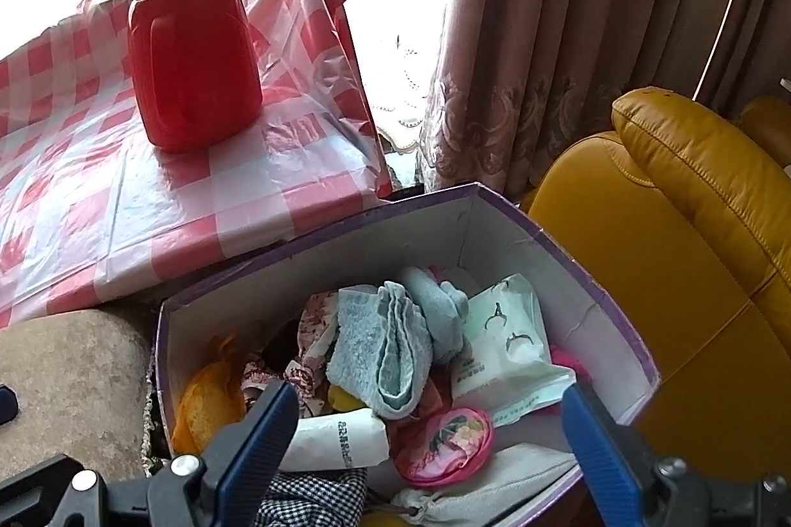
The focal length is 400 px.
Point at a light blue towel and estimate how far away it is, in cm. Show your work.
Position in the image: (380, 362)
Edge pixels: (372, 409), (392, 282)
Apparent size = √((392 − 372)² + (409 − 282)²) = 129 px
Real size ≈ 8.7 cm
Depth = focal length × real size ÷ apparent size = 400 × 8.7 ÷ 129 = 27.0 cm
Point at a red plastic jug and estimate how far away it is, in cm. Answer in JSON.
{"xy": [191, 50], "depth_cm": 24.3}
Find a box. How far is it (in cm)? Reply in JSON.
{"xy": [465, 229], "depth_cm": 38.5}
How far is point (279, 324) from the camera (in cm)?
33.2
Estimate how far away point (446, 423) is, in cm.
26.9
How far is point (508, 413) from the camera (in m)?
0.276
